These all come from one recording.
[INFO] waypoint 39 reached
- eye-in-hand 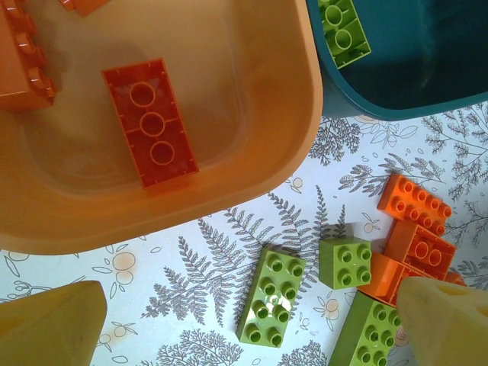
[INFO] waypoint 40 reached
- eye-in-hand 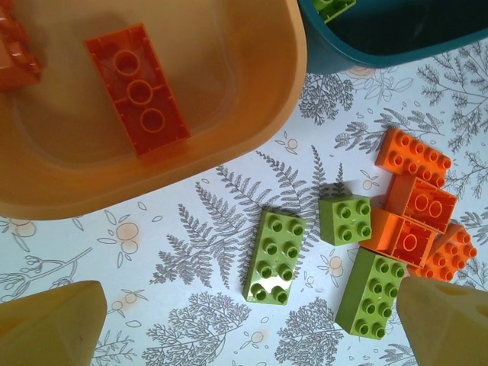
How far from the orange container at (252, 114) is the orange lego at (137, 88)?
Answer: 0.063 m
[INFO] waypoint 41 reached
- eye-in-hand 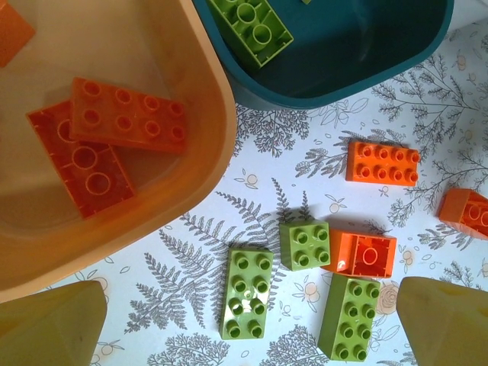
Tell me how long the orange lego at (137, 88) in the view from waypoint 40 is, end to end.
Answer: 0.062 m
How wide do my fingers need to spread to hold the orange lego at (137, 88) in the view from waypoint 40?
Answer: 0.030 m
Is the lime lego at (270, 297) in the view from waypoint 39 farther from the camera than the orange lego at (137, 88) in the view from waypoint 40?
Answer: yep
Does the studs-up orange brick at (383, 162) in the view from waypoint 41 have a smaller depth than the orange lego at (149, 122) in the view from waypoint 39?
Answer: nope
